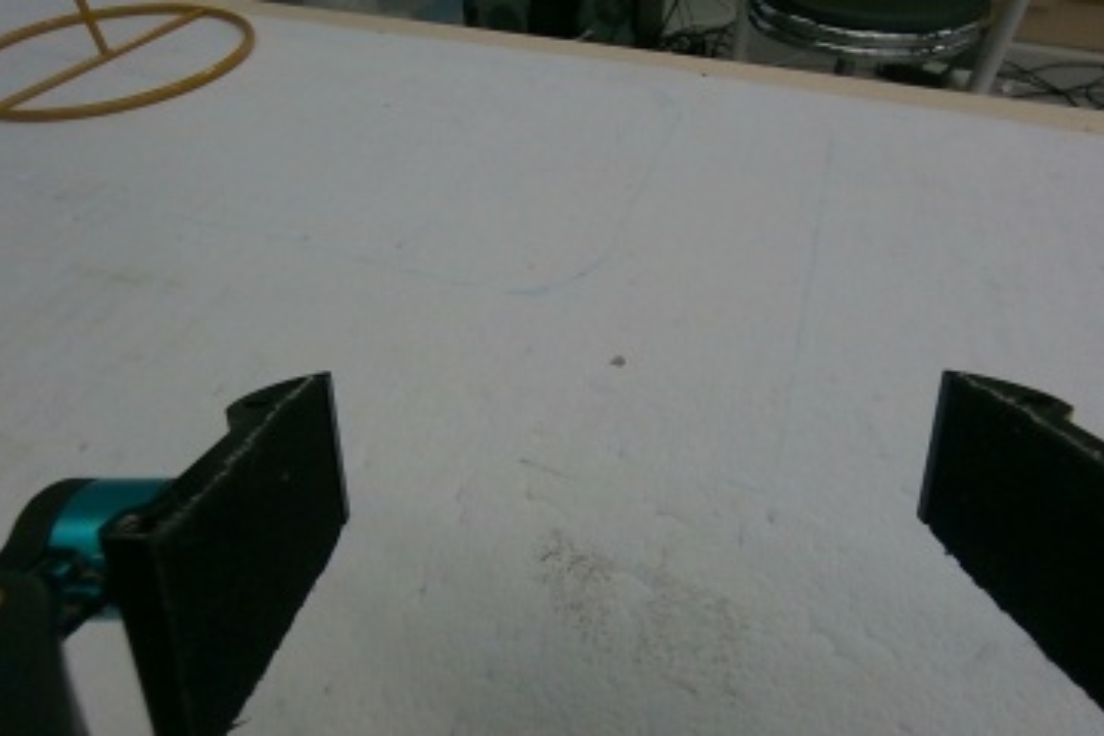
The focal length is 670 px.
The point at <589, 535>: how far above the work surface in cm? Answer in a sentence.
It's 0.0 cm up.

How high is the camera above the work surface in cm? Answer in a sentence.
It's 14.9 cm up.

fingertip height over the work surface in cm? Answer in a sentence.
I'd estimate 6.4 cm.

